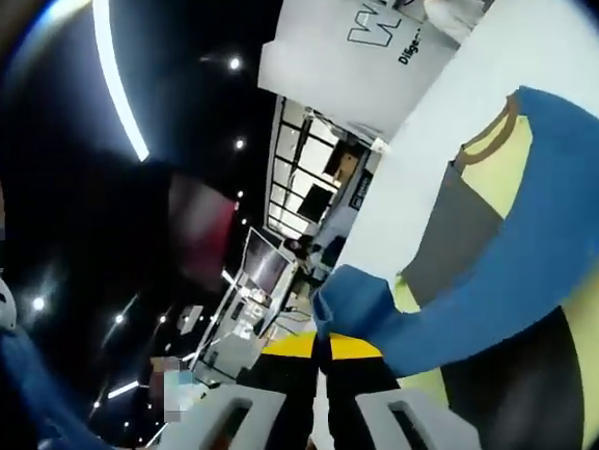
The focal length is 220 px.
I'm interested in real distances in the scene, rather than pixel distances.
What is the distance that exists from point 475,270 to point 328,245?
9.709 feet

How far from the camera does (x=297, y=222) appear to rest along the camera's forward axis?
659.9 cm

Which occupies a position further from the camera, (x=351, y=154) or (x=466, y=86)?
(x=351, y=154)

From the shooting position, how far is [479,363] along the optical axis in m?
0.094

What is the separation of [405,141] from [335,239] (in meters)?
2.258

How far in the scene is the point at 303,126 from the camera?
12.822ft

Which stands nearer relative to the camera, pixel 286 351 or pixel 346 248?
pixel 286 351

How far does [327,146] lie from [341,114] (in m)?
1.442

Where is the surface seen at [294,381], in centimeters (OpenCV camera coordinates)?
(-0.3, 5.4, 6.3)

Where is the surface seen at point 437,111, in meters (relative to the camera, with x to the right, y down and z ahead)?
(0.395, -0.340, 0.489)

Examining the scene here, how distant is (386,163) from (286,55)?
2.495 metres

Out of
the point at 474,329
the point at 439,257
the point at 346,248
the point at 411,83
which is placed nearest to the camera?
the point at 474,329

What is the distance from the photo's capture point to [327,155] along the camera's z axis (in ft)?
13.775

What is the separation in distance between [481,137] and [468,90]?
23.2 centimetres

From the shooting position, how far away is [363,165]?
2461mm

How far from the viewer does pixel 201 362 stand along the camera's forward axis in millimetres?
5607

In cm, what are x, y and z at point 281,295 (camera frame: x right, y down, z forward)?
(-7.2, 27.7, 83.4)

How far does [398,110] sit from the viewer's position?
2.225 metres

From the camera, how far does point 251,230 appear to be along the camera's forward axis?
0.927 meters

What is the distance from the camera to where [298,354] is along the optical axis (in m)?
0.081

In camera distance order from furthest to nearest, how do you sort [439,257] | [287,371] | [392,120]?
[392,120] > [439,257] > [287,371]

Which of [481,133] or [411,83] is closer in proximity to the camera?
[481,133]

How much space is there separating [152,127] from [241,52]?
4.850 feet
